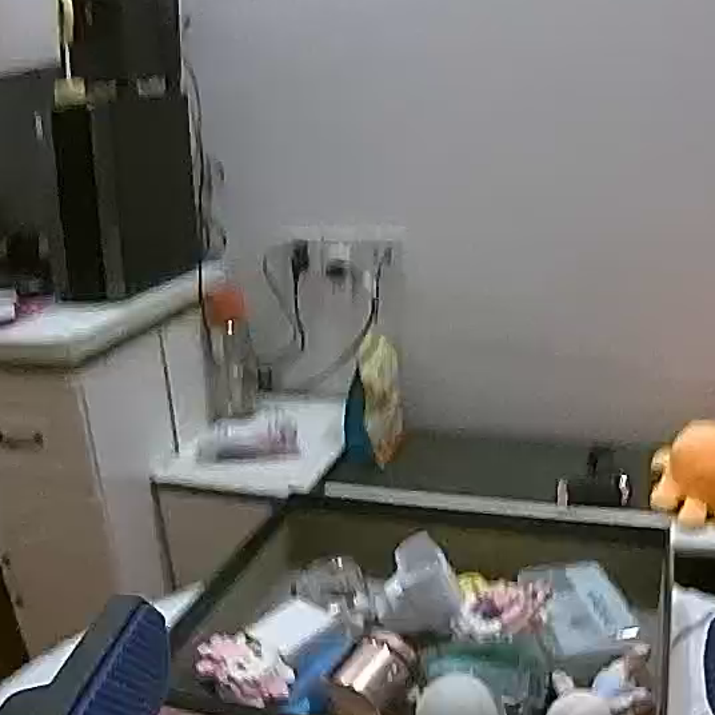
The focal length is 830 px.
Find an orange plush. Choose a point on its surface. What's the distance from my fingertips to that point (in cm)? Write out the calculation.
Where the fingertips would meet: at (437, 622), depth: about 12.9 cm
Orange plush: at (711, 459), depth: about 123.9 cm
Ahead = object depth - fingertip depth = 123.9 - 12.9 = 111.0 cm
Right of the fingertips: about 43.9 cm
Down from the fingertips: about 6.3 cm
Total distance = sqrt(ahead^2 + right^2 + down^2) = sqrt(111.0^2 + 43.9^2 + 6.3^2) = 119.5 cm
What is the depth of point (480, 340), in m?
1.577
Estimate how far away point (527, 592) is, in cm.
48.6
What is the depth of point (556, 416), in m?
1.587
